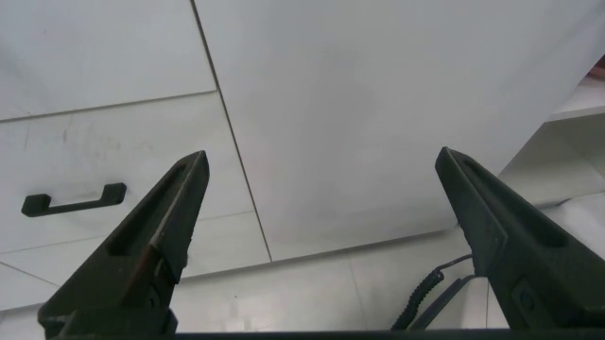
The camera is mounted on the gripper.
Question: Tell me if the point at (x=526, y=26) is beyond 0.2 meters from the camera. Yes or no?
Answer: Yes.

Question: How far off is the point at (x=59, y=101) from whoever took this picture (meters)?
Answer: 0.23 meters from the camera.

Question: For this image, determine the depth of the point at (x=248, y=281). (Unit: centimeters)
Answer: Approximately 68 centimeters.

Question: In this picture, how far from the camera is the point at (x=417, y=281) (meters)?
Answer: 0.68 meters or so.

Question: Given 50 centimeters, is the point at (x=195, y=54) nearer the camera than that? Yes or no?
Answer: Yes.

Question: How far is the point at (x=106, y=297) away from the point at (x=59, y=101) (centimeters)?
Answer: About 23 centimeters.

